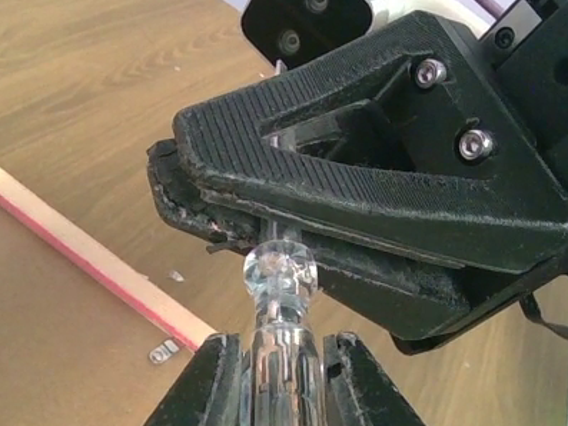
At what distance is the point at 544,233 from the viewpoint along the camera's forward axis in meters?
0.111

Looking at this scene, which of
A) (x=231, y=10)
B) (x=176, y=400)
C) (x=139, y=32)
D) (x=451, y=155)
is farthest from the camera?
(x=231, y=10)

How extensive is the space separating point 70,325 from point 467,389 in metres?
0.245

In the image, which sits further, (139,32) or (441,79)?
(139,32)

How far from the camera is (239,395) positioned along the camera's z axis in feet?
0.247

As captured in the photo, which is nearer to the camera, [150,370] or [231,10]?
[150,370]

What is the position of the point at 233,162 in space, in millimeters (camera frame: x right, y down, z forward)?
(-9, -9, 98)

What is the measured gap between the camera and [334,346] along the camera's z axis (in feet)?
0.281

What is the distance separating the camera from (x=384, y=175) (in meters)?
0.108

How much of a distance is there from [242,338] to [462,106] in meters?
0.227

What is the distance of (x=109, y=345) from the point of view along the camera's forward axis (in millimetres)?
277

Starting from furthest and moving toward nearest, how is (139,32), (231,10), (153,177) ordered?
1. (231,10)
2. (139,32)
3. (153,177)

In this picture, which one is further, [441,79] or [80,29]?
[80,29]

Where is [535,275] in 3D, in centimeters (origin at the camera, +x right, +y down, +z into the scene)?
(5.7, 1.4, 12.9)

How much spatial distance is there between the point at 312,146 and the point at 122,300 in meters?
0.193

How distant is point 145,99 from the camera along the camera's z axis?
0.429 metres

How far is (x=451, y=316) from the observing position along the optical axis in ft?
0.446

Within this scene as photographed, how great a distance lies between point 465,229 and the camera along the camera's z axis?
10.9cm

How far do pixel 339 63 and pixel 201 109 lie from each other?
0.037 m

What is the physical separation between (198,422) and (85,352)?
0.731ft

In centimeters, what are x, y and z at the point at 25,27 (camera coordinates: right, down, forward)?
(-20.2, -14.5, 42.5)

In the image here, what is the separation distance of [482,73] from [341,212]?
0.180 feet

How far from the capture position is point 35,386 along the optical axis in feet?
0.818
